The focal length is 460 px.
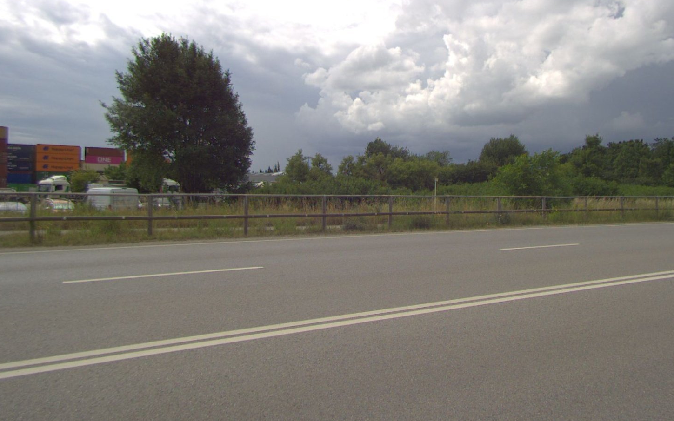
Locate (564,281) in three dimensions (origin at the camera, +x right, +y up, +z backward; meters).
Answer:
(3.59, -1.07, -7.17)

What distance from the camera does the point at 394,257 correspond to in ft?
30.3

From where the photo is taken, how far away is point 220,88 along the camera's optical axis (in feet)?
114

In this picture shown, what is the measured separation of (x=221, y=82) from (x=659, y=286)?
3291cm

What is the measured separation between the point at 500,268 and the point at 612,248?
4.60 metres

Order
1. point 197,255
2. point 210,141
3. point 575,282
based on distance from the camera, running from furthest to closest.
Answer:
1. point 210,141
2. point 197,255
3. point 575,282

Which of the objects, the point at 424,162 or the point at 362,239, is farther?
the point at 424,162

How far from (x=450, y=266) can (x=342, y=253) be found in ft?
7.89

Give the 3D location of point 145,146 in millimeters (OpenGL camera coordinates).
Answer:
(-13544, 4390, -32608)

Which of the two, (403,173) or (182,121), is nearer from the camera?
(182,121)

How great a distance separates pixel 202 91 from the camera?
108ft

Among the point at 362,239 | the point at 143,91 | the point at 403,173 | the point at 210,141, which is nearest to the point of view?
the point at 362,239

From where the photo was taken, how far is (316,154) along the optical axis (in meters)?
40.7

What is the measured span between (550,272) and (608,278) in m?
0.88

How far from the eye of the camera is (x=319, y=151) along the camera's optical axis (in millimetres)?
40784

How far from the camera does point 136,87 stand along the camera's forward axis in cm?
3347

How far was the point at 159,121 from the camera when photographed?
32.4m

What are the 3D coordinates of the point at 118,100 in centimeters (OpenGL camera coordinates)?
(-1643, 799, -3467)

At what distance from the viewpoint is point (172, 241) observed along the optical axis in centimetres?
1113

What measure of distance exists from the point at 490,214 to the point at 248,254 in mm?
11261

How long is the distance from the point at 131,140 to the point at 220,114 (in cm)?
664

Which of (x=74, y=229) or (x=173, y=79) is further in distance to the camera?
(x=173, y=79)

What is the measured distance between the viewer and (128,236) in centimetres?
1156
